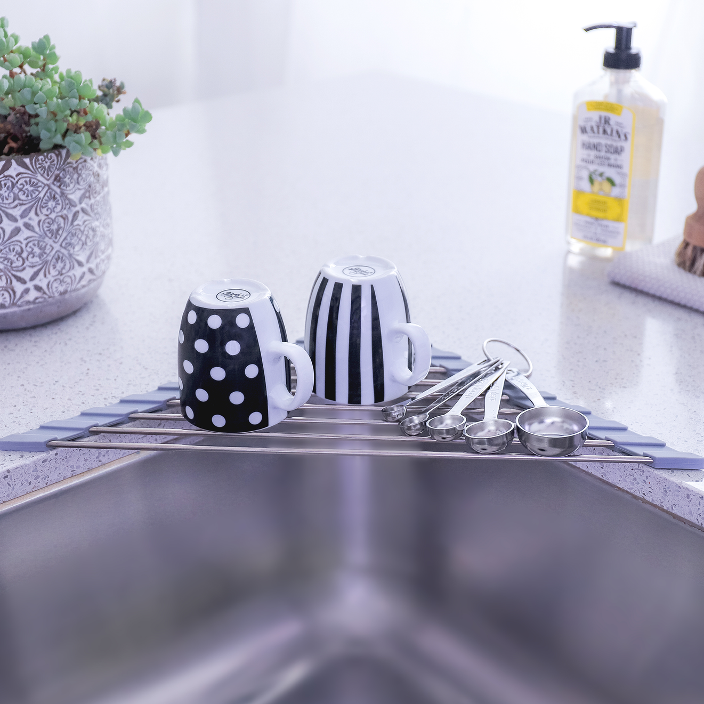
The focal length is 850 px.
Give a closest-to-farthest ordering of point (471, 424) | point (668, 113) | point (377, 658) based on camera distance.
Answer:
1. point (471, 424)
2. point (377, 658)
3. point (668, 113)

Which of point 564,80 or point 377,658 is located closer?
point 377,658

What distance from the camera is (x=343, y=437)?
562 mm

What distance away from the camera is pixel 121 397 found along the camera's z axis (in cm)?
66

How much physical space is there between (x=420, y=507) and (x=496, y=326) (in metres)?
0.18

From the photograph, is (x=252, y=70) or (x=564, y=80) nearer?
(x=564, y=80)

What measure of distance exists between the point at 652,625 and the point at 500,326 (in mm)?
289

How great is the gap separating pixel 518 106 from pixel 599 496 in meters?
1.04

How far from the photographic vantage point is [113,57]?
121 inches

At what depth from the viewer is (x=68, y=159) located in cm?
69

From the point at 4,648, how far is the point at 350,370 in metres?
0.32

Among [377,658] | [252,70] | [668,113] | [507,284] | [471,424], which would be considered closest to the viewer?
[471,424]

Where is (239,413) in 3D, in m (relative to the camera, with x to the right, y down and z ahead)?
(-0.08, 0.04, 0.58)

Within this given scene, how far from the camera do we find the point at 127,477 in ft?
2.12

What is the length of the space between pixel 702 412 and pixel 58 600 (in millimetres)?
501

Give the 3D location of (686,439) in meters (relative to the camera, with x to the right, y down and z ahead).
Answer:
(0.24, 0.06, 0.60)

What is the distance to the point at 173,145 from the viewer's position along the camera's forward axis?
1322 millimetres

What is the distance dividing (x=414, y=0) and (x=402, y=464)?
2798mm

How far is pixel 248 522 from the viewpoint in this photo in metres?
0.70

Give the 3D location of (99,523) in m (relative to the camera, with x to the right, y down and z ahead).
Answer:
(-0.19, 0.13, 0.64)

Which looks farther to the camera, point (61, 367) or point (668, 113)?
point (668, 113)

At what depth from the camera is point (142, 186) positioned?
1160mm

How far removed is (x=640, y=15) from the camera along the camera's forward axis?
2.48 meters
